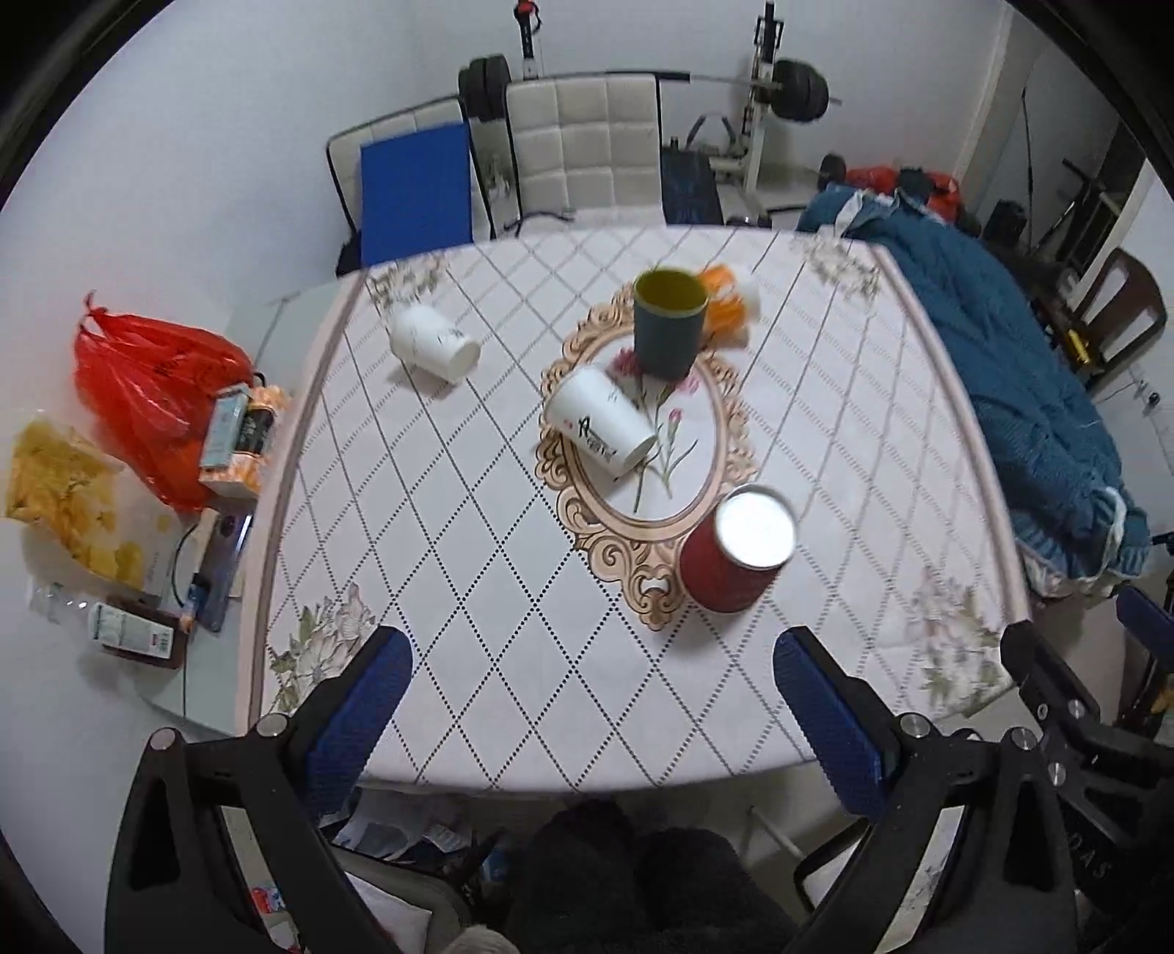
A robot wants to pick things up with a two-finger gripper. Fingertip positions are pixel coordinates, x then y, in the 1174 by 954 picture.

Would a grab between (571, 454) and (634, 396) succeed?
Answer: Yes

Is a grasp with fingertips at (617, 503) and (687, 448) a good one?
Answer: No

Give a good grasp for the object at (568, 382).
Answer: [[572, 452], [632, 397]]

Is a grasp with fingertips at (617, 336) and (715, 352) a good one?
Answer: No

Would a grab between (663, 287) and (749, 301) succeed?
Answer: No

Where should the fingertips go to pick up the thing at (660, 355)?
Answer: [[622, 308], [715, 319]]

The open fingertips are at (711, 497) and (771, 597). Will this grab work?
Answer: Yes

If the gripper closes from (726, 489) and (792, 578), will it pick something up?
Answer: Yes

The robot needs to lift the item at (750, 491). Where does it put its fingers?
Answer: [[696, 511], [784, 586]]

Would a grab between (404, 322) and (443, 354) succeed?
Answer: No

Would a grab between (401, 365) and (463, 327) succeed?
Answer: Yes

